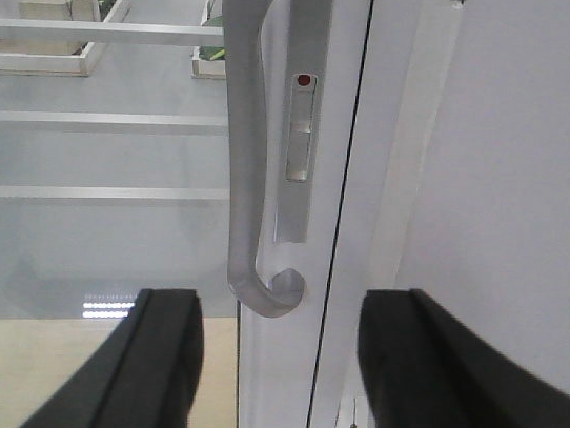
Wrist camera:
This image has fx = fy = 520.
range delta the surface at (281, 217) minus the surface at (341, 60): 0.073 meters.
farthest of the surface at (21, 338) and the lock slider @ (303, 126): The surface at (21, 338).
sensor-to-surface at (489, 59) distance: 0.343 meters.
